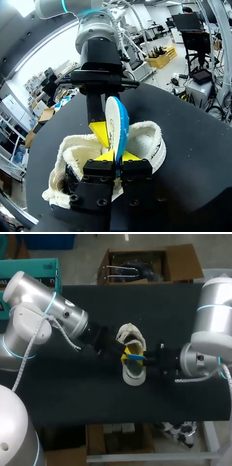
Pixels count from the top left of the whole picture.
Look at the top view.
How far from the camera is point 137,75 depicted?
1.58 m

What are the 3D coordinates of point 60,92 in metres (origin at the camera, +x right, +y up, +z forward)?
(-0.784, 0.316, 1.255)

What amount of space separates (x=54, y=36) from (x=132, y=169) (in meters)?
5.10

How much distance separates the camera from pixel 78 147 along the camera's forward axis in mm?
119

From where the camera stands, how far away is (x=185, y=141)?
142 mm

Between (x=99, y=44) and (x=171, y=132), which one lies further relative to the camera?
(x=171, y=132)

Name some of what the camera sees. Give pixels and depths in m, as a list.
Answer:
- insole (116, 121): 0.103 m

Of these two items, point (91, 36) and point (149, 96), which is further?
point (149, 96)

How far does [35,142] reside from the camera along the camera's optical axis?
1.482 feet

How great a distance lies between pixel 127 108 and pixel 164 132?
0.12m

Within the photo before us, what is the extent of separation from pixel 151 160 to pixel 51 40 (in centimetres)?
512.0

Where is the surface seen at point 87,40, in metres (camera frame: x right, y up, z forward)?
(-0.052, 0.132, 0.139)

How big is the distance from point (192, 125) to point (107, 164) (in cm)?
16.5

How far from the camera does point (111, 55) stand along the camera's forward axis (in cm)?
14.1

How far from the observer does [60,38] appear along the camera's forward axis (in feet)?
9.74

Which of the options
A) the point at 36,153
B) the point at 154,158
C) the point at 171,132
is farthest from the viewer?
the point at 36,153

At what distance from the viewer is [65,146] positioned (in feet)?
0.37

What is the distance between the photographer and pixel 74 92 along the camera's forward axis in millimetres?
1254
